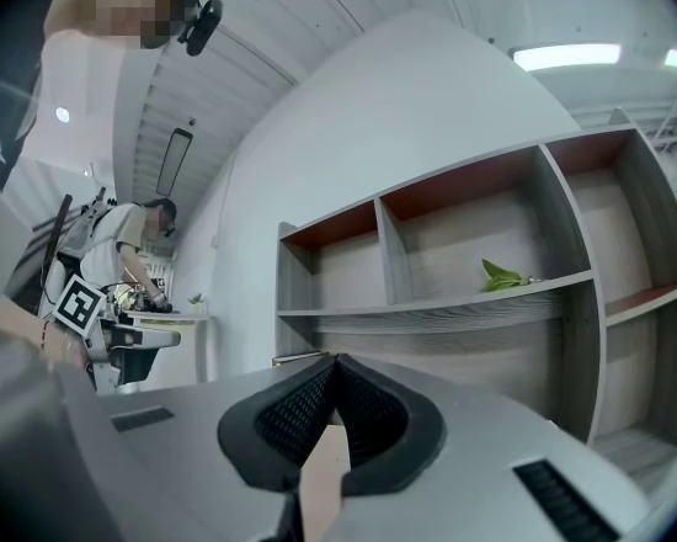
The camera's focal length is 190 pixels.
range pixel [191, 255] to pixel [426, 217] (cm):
253.2
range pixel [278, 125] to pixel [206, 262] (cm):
126.2
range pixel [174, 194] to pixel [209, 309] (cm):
224.6
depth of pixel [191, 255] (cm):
193.0
